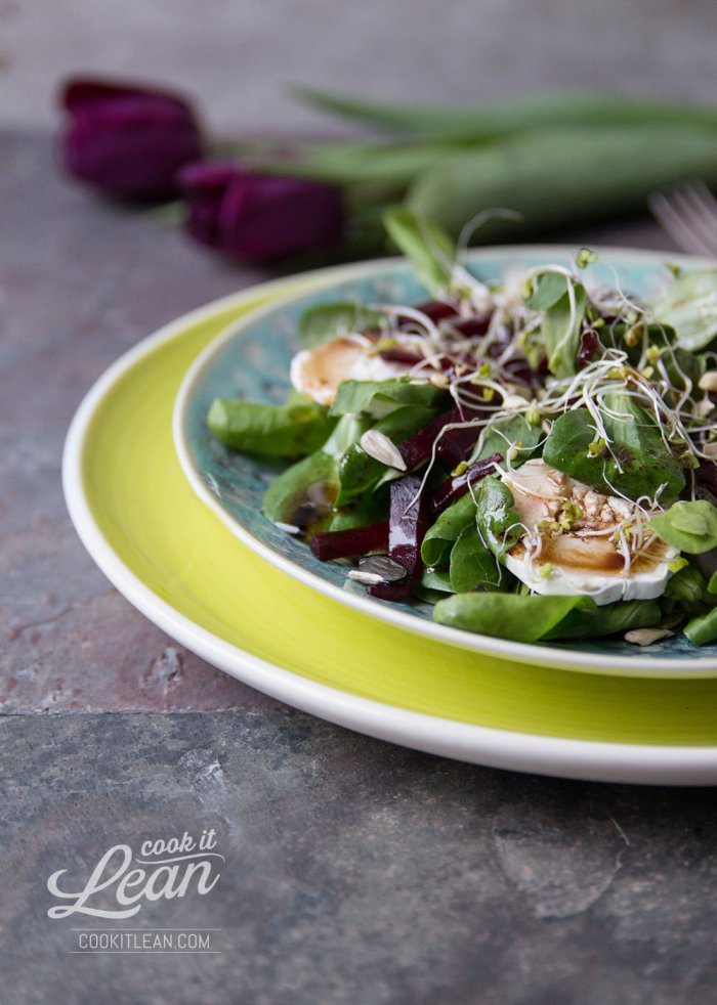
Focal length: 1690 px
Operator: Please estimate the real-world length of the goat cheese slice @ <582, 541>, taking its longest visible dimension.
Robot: 5.0 cm.
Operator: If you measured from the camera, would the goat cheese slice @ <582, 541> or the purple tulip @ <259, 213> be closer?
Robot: The goat cheese slice.
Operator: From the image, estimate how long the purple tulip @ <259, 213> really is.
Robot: 6.7 cm.
